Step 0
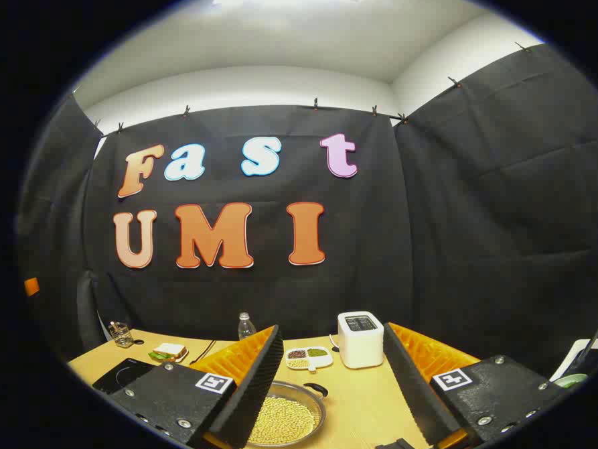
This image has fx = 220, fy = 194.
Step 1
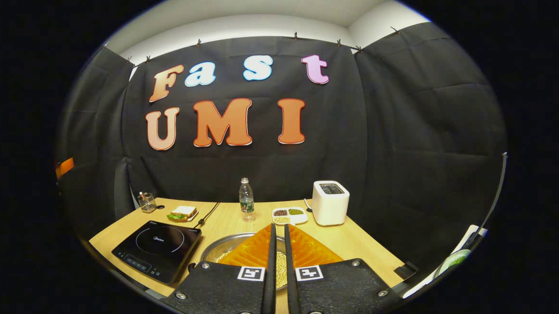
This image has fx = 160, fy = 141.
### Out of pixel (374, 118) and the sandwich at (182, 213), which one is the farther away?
pixel (374, 118)

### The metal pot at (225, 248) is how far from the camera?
377 mm

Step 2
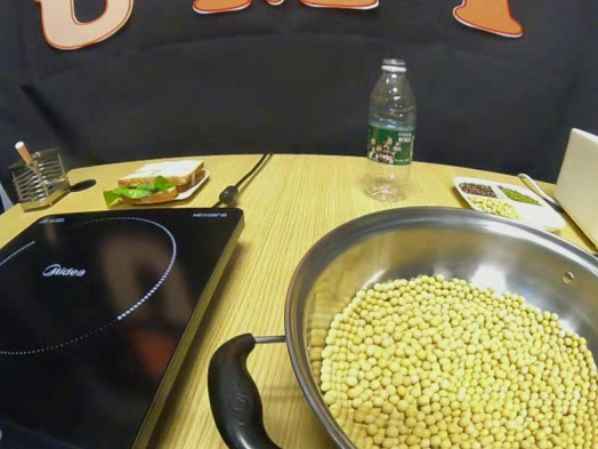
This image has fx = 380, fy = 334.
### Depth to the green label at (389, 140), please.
470 mm

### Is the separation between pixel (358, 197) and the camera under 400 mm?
no

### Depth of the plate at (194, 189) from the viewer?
522 mm

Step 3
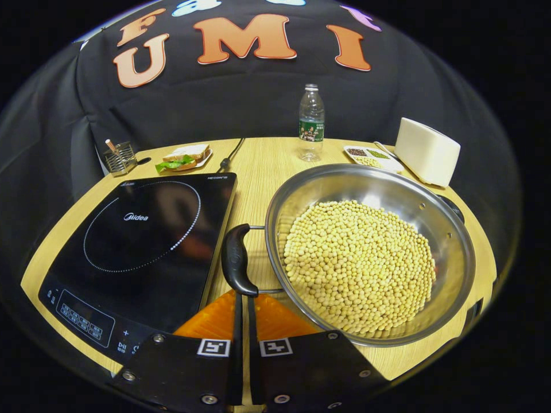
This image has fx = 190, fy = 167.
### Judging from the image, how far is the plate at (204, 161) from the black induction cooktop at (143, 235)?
307 mm

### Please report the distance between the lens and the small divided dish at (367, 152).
501 mm

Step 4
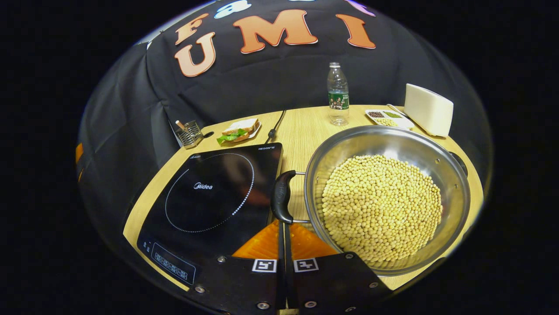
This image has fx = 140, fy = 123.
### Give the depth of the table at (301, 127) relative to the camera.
442 mm

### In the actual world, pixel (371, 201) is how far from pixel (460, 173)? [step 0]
451 mm

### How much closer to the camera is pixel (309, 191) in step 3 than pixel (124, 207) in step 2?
229 mm

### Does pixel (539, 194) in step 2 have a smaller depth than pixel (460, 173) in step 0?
yes

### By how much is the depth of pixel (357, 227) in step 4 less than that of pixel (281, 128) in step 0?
872 mm

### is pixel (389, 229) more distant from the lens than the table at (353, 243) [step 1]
yes

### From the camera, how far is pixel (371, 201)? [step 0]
991 mm

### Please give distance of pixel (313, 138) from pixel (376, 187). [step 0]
432 mm

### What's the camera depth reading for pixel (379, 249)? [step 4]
109 mm

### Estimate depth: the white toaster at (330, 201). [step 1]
517 mm

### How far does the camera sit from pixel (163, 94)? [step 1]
753 mm

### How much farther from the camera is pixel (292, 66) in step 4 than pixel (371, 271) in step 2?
206 mm

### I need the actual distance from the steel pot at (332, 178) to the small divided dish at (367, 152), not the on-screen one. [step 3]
330 mm

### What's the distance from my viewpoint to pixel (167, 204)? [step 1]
689 mm

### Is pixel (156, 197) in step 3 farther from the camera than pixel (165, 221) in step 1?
no

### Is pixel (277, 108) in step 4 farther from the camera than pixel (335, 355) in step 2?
yes

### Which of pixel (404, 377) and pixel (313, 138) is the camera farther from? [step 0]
pixel (313, 138)

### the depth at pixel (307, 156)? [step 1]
932 mm

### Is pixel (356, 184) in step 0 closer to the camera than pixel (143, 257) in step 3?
no

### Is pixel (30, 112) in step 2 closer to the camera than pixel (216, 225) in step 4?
no

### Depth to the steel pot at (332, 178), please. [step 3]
280 mm

